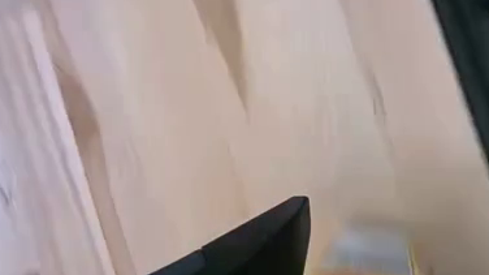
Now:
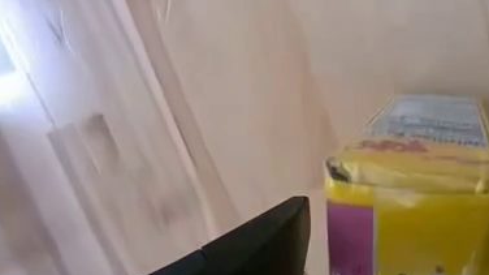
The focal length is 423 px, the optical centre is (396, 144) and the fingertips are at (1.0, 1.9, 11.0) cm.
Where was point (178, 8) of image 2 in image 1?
[135, 174]
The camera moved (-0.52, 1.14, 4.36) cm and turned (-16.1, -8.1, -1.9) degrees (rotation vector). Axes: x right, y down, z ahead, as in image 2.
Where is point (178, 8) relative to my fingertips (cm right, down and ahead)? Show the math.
Match in image 1: (135, 174)
Lens distortion: small
Without the rotation = (135, 174) rotated by (16.1, 8.1, 1.9) degrees = (208, 48)
Disparity in y = 48 − 8 = 40 px
Pixels from centre = 48 − 144 = -96 px
Depth = (focal length × move down − pixels from centre × move ahead) ÷ disparity = (423 × 1.14 − (-96) × 4.36) ÷ 40 = (482.22 − (-418.56)) ÷ 40 = 900.78 ÷ 40 = 22.5 cm
Right of the camera = (x − centre x) × depth ÷ focal length = (178 − 396) × 22.5 ÷ 423 = -11.6 cm
Down from the camera = (y − centre y) × depth ÷ focal length = (8 − 144) × 22.5 ÷ 423 = -7.2 cm
From the fingertips = (right, down, depth) − fingertips = (-11.6, -7.2, 22.5) − (1.0, 1.9, 11.0) = (-12.6, -9.1, 11.5) cm
Would closing now pinch that exact spot? no
